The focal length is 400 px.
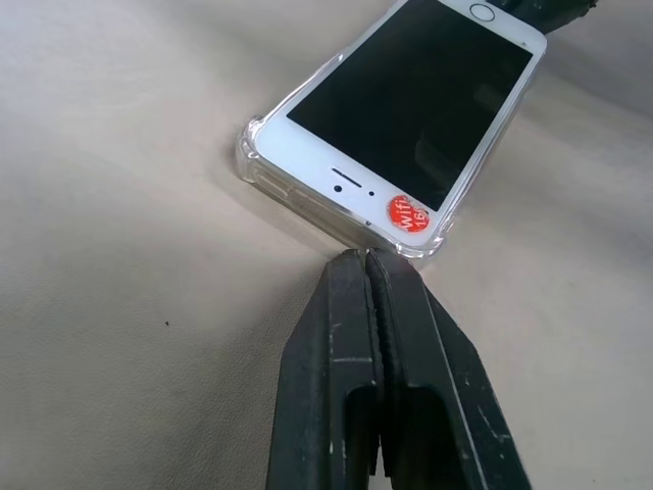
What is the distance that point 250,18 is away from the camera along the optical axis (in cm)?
14.0

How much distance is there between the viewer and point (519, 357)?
0.103m

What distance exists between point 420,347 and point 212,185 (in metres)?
0.074

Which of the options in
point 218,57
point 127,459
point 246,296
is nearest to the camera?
point 127,459

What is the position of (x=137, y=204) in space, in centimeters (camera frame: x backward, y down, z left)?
(-10.2, -1.0, 4.8)

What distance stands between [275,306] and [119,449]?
4.3 centimetres

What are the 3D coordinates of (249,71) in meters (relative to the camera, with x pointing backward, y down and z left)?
(-0.130, -0.056, 0.025)

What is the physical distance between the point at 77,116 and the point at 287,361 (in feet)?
0.310

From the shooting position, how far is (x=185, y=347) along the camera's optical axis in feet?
0.289

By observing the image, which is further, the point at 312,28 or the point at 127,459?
the point at 312,28

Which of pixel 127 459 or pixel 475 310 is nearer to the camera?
pixel 127 459

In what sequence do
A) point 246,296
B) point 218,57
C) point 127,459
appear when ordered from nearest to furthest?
point 127,459 < point 246,296 < point 218,57

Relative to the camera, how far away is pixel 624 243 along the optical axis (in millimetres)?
128

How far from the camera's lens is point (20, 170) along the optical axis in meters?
0.099

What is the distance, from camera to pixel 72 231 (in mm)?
95

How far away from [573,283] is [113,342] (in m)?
0.123

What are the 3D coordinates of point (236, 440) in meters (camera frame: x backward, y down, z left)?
(-0.081, 0.040, 0.018)

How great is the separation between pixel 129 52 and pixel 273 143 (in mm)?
59

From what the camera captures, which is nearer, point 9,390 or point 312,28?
point 9,390

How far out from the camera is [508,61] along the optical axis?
0.465ft

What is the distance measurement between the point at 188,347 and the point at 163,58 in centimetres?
9.1

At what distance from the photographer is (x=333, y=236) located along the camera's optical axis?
111 mm

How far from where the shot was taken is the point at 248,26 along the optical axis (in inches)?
5.43
